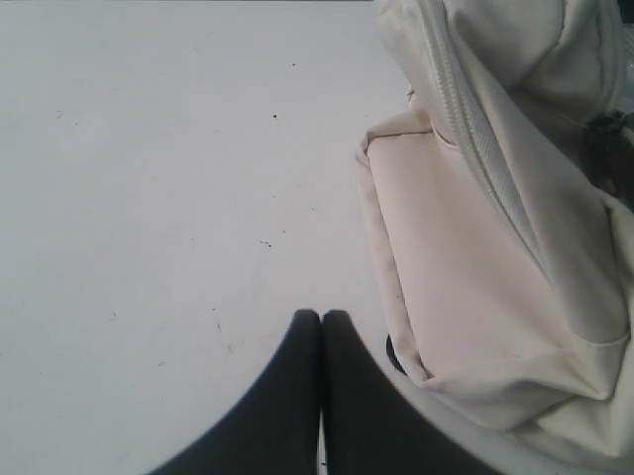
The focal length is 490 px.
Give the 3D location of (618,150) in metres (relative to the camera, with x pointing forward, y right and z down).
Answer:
(0.192, 0.118, -0.025)

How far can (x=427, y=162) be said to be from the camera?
0.33m

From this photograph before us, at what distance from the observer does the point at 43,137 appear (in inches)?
16.90

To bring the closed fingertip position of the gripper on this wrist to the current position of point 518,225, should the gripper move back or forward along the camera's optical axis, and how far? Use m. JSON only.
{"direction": "forward", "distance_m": 0.059}

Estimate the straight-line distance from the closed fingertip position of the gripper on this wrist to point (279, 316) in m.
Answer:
0.17

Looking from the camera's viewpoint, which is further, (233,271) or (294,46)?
(294,46)

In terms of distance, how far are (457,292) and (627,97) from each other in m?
0.12

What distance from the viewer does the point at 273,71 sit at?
51.2 centimetres

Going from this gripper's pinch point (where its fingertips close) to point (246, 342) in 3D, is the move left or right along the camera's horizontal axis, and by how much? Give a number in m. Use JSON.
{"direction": "left", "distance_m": 0.040}

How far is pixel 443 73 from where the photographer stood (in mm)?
166

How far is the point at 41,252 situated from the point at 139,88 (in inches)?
8.82

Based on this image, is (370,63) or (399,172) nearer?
(399,172)

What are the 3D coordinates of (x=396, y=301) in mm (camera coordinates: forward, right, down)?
(289, 48, 51)

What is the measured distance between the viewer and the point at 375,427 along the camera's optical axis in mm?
71

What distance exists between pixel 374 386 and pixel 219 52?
0.52 metres

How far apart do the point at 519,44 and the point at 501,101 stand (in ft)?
0.09

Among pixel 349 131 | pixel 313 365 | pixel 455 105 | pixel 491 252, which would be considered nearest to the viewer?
pixel 313 365

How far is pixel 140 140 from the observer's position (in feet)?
1.39

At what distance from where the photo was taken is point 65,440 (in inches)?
9.30

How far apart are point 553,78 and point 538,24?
0.02 metres

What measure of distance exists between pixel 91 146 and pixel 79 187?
0.182ft

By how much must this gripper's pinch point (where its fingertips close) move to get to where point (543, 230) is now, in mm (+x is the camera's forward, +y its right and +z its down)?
(53, 78, -27)

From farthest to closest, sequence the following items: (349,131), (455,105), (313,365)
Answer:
(349,131) > (455,105) > (313,365)

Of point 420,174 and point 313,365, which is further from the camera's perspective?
point 420,174

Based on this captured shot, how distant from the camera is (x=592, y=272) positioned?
175 mm

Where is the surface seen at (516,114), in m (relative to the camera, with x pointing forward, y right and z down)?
(0.169, 0.069, -0.035)

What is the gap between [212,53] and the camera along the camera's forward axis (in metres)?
0.55
